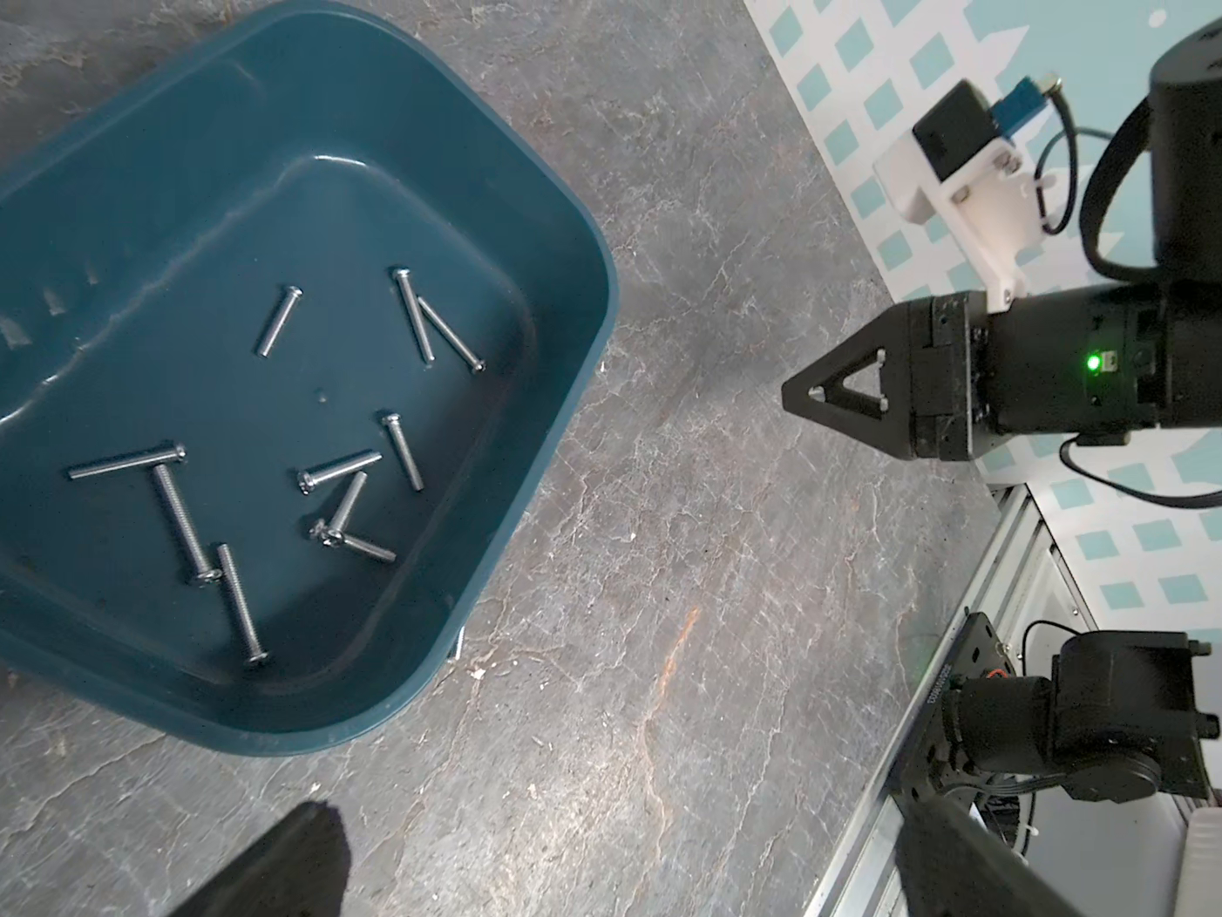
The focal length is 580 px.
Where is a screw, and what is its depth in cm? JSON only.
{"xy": [389, 419], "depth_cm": 25.5}
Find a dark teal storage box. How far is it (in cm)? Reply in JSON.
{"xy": [45, 336], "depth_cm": 19.1}
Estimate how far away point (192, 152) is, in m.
0.205
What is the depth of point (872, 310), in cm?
54.5
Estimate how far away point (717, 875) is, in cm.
30.3
